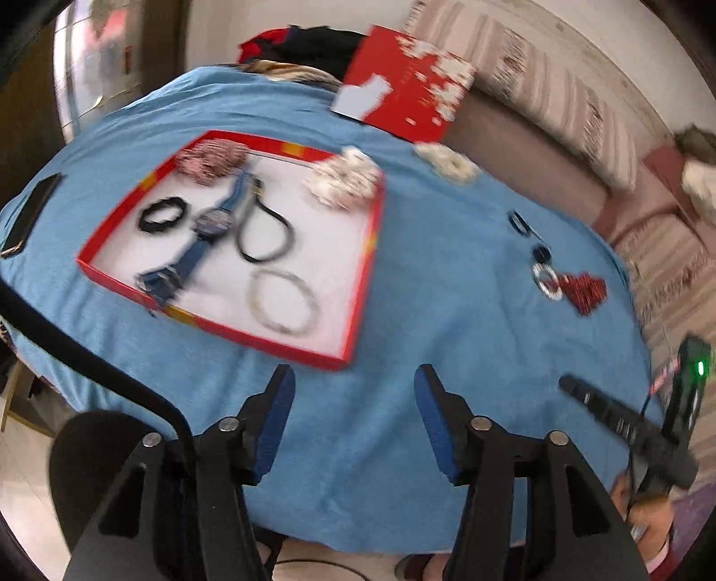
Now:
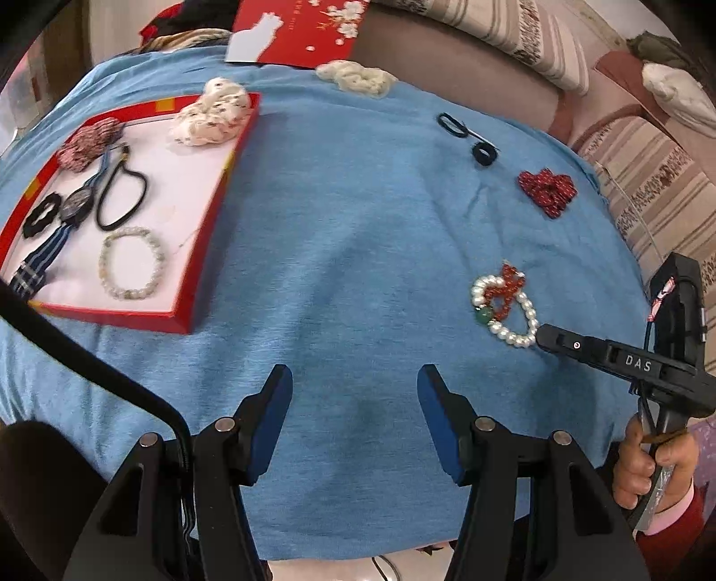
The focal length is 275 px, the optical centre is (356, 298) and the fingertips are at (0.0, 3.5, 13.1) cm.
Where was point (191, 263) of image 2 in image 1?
[352, 322]
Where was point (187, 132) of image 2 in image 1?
[328, 194]
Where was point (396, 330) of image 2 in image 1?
[471, 394]
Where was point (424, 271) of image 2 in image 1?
[492, 355]
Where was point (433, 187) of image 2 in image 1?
[502, 284]
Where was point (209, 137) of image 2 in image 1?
[344, 203]
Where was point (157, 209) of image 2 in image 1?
[303, 260]
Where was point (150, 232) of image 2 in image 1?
[301, 280]
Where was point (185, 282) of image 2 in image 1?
[348, 337]
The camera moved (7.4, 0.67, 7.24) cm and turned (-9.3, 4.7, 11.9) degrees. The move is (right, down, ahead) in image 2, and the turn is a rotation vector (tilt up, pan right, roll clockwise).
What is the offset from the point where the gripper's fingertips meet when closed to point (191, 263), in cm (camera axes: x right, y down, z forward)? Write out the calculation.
In image 1: (352, 322)
Lens distortion: too large to triangulate
Depth: about 13.4 cm
Right of the camera: about -9.3 cm
Down from the camera: about -2.0 cm
From the fingertips = (right, down, depth) - fingertips = (-9.3, -2.0, 13.4) - (0.0, 3.5, 13.1) = (-9.3, -5.5, 0.3) cm
Between the fingers? no
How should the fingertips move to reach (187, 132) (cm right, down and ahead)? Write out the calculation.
In image 1: (328, 194)
Lens distortion: too large to triangulate
Depth: about 18.0 cm
Right of the camera: about -15.3 cm
Down from the camera: about -15.1 cm
From the fingertips = (right, down, depth) - fingertips = (-15.3, -15.1, 18.0) - (0.0, 3.5, 13.1) = (-15.3, -18.6, 4.9) cm
Between the fingers? no
